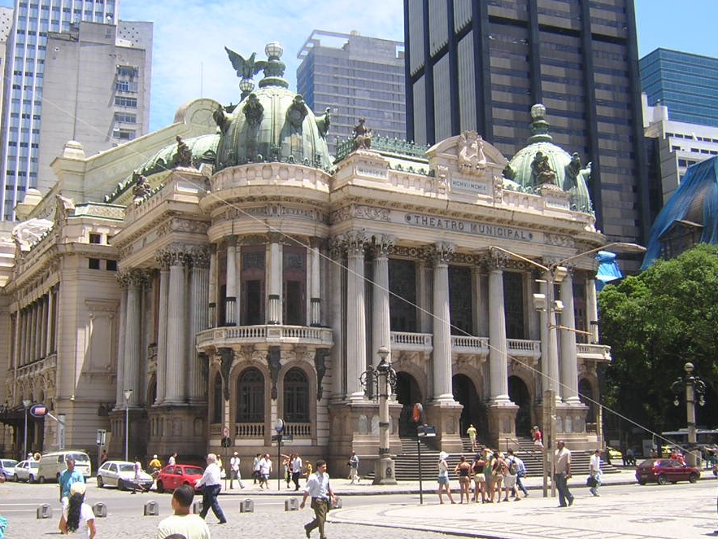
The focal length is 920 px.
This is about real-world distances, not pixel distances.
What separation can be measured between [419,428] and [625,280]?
149ft

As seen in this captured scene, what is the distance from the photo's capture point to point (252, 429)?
47.6m

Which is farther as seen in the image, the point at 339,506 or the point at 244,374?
the point at 244,374

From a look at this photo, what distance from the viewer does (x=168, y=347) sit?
2050 inches

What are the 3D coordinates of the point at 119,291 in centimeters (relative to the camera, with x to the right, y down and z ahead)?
(-1652, 154, 6332)

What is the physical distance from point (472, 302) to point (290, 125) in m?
15.0

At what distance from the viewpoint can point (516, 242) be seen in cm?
5554

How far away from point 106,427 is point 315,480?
45056 millimetres

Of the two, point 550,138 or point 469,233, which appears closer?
point 469,233

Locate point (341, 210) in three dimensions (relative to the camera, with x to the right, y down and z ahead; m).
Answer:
(-0.98, -3.23, 50.47)

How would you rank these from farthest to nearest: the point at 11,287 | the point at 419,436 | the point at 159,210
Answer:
1. the point at 11,287
2. the point at 159,210
3. the point at 419,436

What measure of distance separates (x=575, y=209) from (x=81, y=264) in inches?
1323

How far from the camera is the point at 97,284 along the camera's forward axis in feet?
208

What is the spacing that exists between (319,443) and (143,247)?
17830 millimetres

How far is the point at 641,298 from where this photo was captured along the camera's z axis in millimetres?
69745

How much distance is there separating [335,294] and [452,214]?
8.49m

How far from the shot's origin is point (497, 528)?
21.6 m

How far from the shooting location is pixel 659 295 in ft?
217

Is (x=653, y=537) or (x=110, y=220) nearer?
(x=653, y=537)

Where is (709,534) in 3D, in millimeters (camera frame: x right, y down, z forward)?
(7203, 5439, 18858)

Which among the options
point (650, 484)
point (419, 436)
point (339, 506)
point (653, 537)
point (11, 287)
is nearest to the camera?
point (653, 537)

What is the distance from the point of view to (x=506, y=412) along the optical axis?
5240 cm

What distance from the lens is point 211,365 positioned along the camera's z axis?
49728 millimetres
